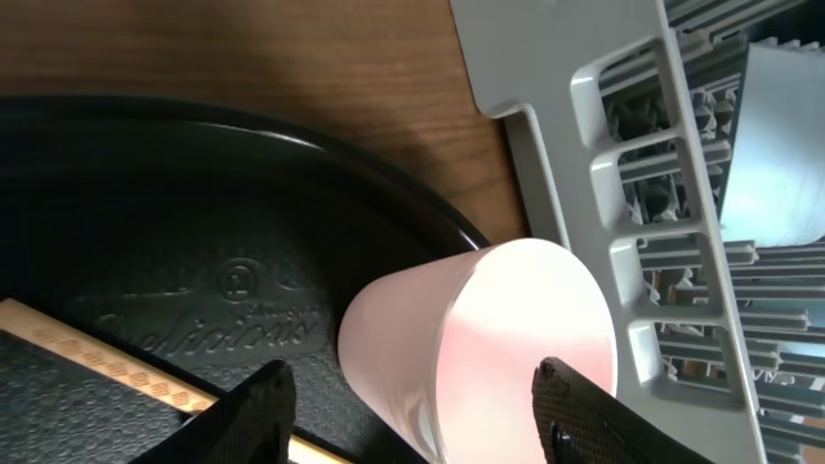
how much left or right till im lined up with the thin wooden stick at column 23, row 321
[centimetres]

It comes to 11.2 centimetres to the left.

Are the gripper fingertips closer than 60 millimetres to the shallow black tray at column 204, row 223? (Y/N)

N.

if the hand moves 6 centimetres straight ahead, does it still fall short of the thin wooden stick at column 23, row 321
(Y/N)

N.

